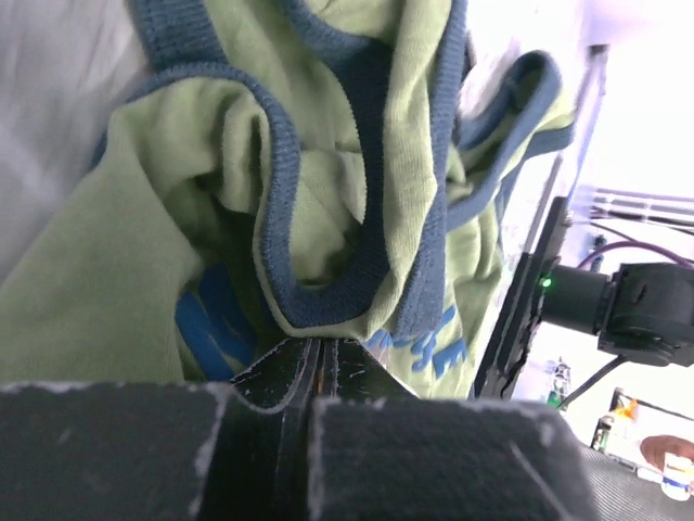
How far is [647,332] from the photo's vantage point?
0.361 meters

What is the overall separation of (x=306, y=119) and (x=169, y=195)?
4.9 centimetres

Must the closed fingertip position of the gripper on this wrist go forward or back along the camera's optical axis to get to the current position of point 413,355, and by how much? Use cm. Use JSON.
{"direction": "forward", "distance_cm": 4.7}

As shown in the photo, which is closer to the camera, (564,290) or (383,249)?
(383,249)

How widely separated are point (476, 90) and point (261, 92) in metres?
0.173

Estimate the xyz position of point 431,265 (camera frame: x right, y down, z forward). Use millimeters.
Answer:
(23, 1, 116)

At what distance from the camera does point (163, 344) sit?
0.286 ft

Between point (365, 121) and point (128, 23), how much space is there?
0.056 m

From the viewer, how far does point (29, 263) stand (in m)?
0.078

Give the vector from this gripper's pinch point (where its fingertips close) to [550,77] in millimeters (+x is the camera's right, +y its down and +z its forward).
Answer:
(125, -125, 95)

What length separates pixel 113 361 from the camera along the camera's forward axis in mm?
83

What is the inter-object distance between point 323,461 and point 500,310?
0.402 metres

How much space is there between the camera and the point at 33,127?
0.076 metres

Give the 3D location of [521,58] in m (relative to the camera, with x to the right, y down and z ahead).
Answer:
(0.107, -0.125, 0.257)

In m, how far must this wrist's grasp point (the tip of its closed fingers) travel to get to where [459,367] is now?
0.129

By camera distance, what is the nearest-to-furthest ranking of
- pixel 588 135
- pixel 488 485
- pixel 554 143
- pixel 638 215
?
pixel 488 485 < pixel 554 143 < pixel 588 135 < pixel 638 215

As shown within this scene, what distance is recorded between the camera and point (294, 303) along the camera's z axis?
4.27 inches

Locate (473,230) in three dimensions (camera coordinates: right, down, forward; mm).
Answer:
(69, -18, 229)

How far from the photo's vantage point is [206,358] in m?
0.105

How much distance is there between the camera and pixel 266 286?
104 millimetres

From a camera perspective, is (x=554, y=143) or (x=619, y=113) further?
(x=619, y=113)

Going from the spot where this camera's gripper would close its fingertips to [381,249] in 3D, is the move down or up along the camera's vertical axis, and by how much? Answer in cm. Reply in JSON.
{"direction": "up", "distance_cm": 2.1}

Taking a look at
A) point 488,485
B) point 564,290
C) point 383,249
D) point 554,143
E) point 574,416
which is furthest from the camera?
point 574,416

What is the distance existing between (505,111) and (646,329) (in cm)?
24.6

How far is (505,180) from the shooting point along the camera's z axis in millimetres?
288

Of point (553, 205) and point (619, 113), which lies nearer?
point (553, 205)

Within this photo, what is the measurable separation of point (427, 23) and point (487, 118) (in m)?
0.168
